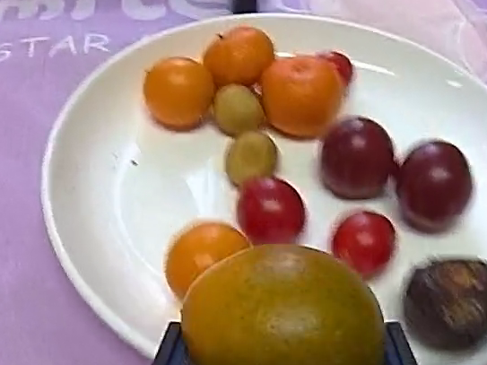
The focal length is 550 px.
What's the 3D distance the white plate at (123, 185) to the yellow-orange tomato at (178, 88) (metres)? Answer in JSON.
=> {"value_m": 0.059}
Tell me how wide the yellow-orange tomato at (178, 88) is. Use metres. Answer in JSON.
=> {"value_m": 0.038}
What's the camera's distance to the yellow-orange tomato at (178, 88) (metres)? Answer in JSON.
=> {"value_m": 0.282}
